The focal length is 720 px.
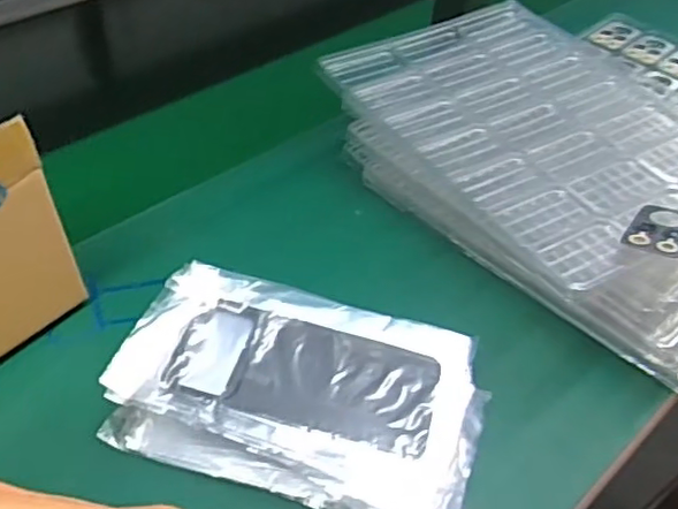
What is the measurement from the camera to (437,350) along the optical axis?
17.84 inches

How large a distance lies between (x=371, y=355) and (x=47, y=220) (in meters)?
0.22

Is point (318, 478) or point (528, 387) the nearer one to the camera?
point (318, 478)

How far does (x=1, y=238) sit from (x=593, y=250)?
0.37 metres

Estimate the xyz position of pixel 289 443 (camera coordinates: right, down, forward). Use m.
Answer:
(-0.027, 0.105, 0.406)

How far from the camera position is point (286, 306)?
0.46 m

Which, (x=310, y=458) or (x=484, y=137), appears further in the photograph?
(x=484, y=137)

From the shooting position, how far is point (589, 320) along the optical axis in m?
0.50

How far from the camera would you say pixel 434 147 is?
0.54m

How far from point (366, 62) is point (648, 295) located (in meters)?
0.30

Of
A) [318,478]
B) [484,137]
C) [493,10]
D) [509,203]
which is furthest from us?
[493,10]

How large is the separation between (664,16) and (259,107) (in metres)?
0.50

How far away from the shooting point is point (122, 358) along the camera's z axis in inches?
17.00

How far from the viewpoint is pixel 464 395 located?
43.8 cm

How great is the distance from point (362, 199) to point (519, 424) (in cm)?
23.6

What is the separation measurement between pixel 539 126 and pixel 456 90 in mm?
77

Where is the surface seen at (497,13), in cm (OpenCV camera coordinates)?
(15.4, -23.3, 68.7)

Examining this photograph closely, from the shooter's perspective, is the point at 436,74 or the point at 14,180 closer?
the point at 14,180

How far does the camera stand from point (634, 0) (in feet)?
2.85

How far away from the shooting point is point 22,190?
0.44 meters

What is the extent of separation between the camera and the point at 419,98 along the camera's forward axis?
59.2 centimetres

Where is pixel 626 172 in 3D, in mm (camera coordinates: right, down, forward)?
(211, -61, 524)

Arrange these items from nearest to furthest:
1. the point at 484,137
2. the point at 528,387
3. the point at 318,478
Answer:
1. the point at 318,478
2. the point at 528,387
3. the point at 484,137
